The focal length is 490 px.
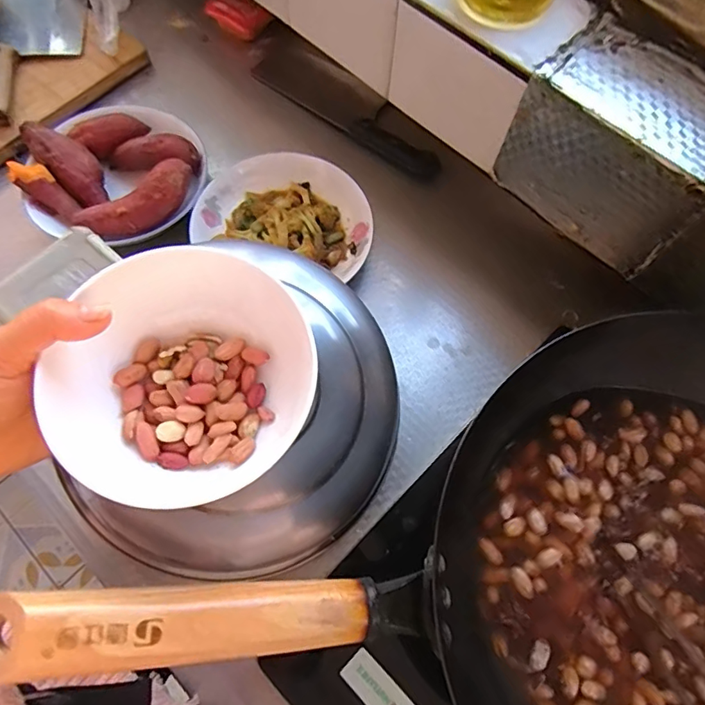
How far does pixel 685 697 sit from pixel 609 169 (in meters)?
0.377

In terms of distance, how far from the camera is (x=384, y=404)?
1.425 feet

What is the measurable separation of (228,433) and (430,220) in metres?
0.445

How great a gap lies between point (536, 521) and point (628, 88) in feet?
1.098

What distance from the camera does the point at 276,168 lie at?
1.851 ft

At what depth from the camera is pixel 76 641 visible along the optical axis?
207mm

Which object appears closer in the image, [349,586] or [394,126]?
[349,586]

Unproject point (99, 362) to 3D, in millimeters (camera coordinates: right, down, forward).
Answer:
(-138, 5, 270)

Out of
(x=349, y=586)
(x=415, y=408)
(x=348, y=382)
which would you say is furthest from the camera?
(x=415, y=408)

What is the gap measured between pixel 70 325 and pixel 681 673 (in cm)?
41.4

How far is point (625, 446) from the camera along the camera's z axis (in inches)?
14.39

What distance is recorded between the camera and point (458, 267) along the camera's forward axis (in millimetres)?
642

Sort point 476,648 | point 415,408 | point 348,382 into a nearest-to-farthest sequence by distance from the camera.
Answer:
point 476,648
point 348,382
point 415,408

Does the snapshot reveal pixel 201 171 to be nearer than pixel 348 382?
No

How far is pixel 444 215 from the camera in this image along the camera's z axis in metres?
0.615

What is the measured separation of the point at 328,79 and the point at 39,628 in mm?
662

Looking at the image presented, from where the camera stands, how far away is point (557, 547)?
327 millimetres

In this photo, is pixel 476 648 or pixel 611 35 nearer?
pixel 476 648

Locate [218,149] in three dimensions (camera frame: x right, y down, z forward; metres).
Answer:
(-0.174, -0.263, 0.645)

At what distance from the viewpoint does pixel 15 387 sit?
0.227m

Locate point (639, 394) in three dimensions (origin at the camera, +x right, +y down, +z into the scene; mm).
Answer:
(224, 33, 380)

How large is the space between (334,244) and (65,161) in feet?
0.969

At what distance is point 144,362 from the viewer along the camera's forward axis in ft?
0.922
